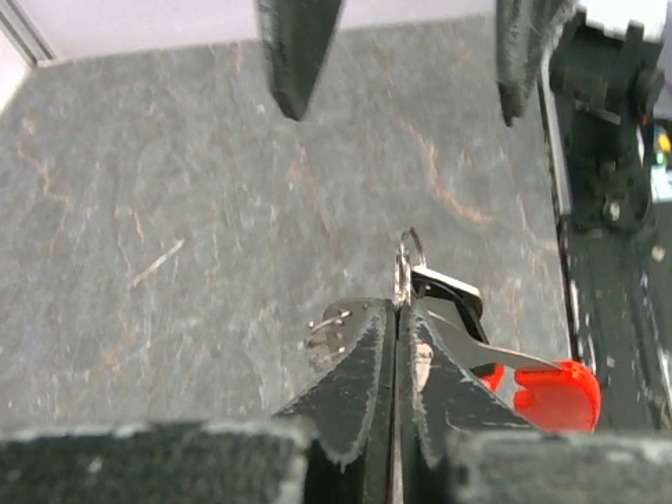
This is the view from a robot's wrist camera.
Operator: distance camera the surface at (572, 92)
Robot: Maybe 0.475 m.
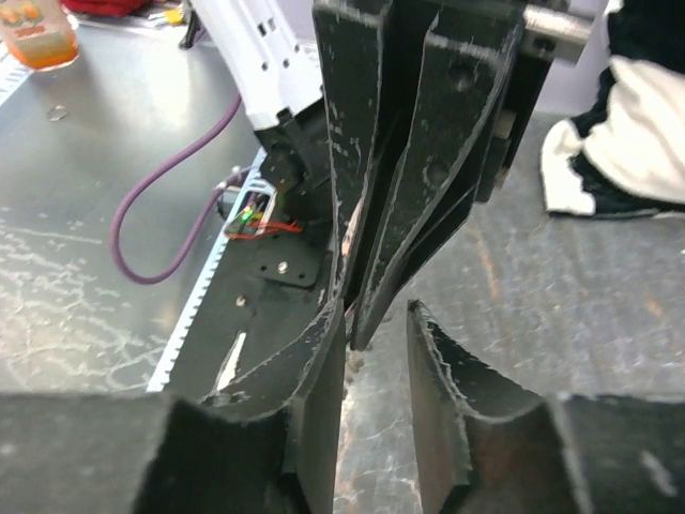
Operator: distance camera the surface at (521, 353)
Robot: Maybe 0.431 m.
